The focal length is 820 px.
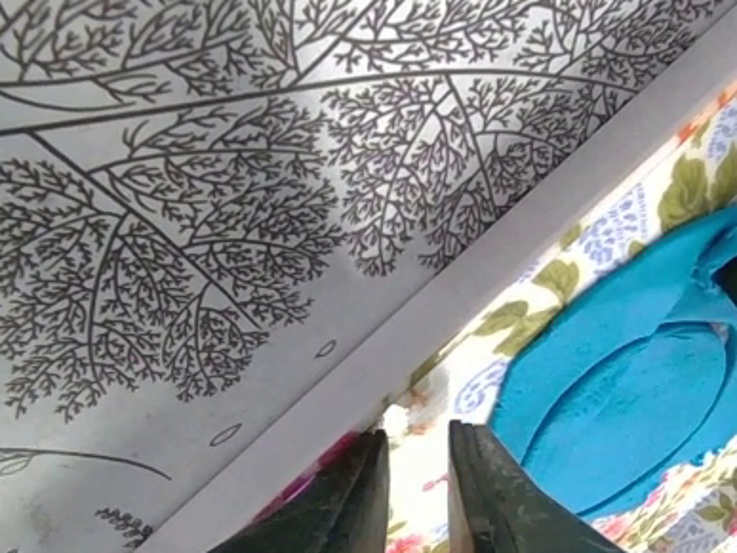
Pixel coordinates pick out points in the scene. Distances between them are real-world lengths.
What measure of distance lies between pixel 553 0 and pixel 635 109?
2.8 centimetres

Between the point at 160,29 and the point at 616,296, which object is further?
the point at 616,296

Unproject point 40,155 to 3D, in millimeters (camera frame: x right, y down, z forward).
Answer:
(-35, -13, 90)

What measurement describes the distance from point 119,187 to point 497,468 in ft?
0.198

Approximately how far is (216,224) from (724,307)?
0.405 ft

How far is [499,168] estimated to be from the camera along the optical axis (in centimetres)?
12.6

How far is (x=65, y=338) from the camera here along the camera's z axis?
106 mm

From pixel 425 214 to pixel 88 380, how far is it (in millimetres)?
53

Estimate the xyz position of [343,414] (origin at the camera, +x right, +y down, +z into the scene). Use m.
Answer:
(-0.004, 0.023, 0.136)

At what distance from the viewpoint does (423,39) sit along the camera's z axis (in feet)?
0.342

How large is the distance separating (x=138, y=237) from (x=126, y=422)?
32 mm

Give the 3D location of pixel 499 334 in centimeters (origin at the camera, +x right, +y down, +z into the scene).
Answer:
(2.4, 1.1, 14.7)

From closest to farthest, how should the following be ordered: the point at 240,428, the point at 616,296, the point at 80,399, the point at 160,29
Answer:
the point at 160,29
the point at 80,399
the point at 240,428
the point at 616,296

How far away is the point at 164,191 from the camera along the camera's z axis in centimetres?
10.0

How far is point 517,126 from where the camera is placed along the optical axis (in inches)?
4.79

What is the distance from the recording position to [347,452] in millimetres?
124

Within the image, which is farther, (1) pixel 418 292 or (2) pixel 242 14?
(1) pixel 418 292

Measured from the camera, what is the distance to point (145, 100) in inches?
3.62

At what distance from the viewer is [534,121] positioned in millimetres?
123

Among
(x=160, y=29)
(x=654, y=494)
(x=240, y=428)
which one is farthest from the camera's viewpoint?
(x=654, y=494)

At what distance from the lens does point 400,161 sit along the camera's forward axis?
0.378 ft

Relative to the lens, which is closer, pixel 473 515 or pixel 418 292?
pixel 473 515
